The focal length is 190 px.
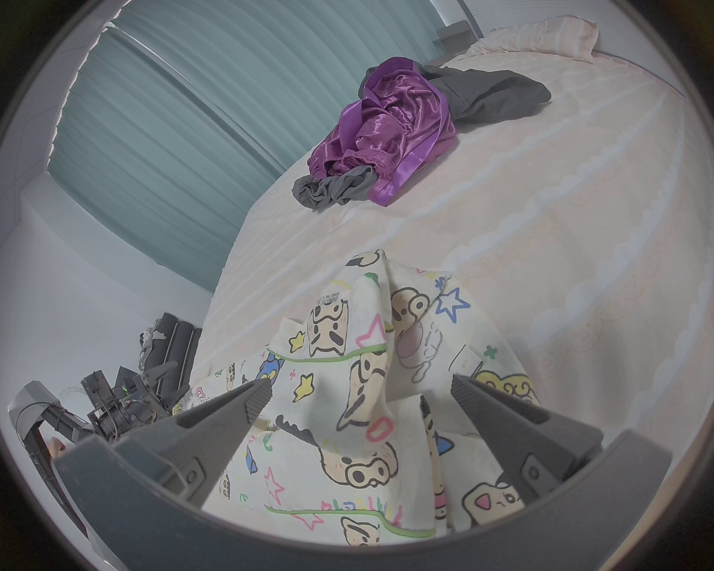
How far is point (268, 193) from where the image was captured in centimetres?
98.1

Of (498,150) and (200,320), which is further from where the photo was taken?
(200,320)

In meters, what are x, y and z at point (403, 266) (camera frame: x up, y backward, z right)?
(0.015, -0.144, 0.036)

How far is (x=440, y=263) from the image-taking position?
5.80 inches

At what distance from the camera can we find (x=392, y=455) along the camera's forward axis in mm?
78

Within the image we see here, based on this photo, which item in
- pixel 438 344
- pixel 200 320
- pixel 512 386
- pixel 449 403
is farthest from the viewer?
pixel 200 320

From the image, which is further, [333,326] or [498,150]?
[498,150]

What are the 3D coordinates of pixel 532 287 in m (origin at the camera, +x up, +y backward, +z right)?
(-0.001, -0.097, 0.112)

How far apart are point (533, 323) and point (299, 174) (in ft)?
2.671

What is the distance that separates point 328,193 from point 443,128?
19.8 cm

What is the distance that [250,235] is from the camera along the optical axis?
0.664 meters

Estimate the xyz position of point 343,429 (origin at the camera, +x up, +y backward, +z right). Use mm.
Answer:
(-70, -80, -6)

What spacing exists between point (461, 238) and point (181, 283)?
246.5 cm

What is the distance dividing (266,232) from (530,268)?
0.582 metres

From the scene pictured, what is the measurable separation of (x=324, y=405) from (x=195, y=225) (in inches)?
79.96

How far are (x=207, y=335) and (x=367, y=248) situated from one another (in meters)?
0.515

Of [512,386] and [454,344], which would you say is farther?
[454,344]

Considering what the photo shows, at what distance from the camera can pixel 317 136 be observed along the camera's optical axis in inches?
45.56

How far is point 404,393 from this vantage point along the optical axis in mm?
115

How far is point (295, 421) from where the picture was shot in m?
0.098

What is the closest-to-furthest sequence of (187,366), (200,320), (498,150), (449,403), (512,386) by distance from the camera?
(512,386)
(449,403)
(498,150)
(187,366)
(200,320)

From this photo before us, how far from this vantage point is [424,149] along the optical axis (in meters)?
0.195

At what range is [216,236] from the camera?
153.7cm
